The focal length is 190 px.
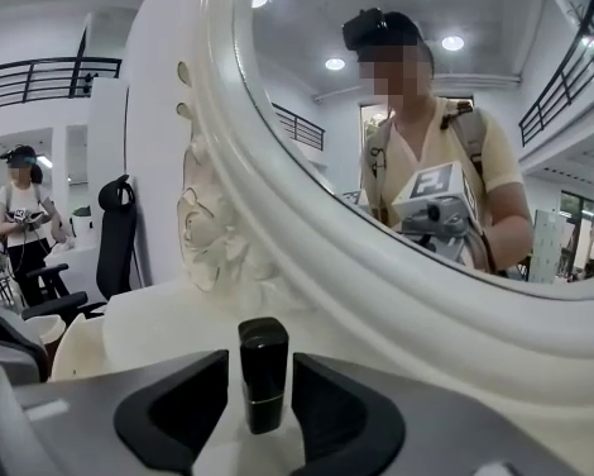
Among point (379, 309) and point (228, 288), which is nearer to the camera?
point (379, 309)

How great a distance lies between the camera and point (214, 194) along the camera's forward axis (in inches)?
6.83

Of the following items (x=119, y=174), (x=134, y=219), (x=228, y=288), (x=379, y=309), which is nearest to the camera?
(x=379, y=309)

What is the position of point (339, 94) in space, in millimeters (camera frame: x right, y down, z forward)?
(1041, -3210, 3867)

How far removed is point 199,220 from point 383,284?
179 millimetres

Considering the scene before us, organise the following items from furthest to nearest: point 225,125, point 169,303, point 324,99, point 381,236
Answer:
point 324,99
point 169,303
point 225,125
point 381,236

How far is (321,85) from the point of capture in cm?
406.4

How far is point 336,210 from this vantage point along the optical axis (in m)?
0.116

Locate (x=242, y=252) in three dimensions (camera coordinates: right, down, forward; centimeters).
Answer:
(-4.9, 1.3, 16.4)

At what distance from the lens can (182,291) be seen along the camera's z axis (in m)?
0.235

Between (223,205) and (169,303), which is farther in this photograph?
(169,303)

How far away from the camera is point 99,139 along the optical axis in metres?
0.743

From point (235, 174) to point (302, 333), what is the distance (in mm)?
130

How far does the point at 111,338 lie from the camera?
0.127 meters

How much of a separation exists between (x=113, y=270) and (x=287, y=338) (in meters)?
0.970

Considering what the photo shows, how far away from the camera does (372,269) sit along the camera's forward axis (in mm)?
88

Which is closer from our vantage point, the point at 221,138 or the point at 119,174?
the point at 221,138

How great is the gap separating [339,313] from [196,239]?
0.166 m

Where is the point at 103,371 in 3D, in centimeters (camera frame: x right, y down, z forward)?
(-17.5, 12.1, 9.4)

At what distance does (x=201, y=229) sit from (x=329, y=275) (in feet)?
0.480

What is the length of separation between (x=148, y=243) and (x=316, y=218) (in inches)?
29.67

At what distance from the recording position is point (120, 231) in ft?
2.015

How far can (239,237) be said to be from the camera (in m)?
0.162
